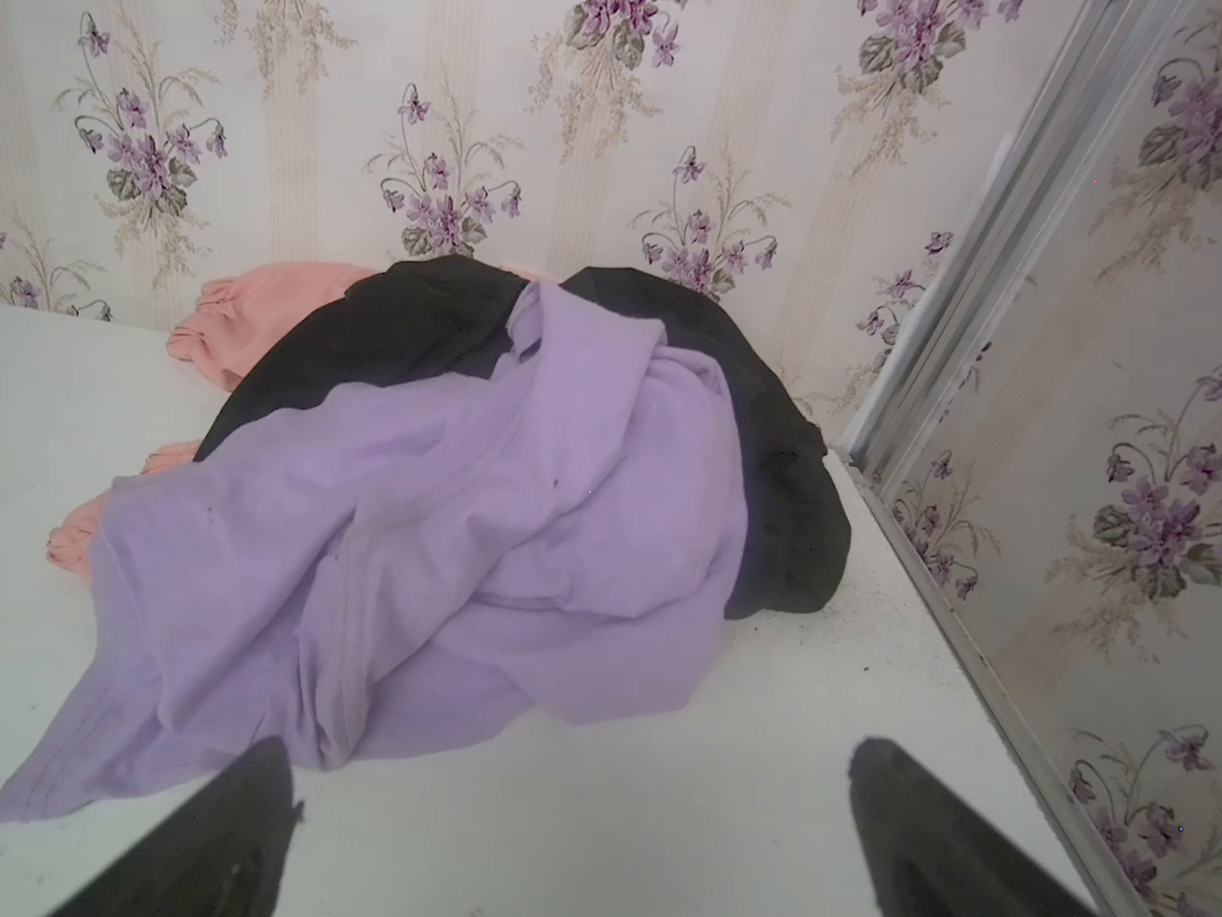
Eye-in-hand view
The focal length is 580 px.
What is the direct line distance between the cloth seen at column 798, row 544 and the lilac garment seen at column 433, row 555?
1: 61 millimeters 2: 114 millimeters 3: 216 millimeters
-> 3
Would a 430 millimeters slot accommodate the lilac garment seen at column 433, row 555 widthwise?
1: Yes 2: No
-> 1
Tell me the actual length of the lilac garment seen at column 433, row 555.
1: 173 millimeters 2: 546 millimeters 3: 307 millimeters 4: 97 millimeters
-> 3
